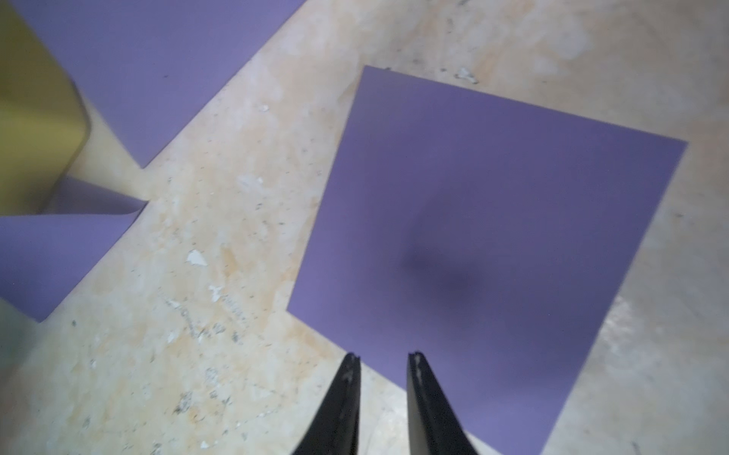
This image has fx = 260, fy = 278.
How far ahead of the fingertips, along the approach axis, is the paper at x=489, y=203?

About 51 millimetres.

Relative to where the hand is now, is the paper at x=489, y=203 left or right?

Right.

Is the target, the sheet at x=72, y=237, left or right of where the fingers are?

Left.

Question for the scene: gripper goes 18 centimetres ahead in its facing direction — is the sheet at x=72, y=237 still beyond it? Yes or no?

No.

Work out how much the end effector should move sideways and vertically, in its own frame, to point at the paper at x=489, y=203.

Right 54 millimetres; up 41 millimetres.

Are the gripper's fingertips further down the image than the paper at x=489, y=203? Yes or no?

Yes.

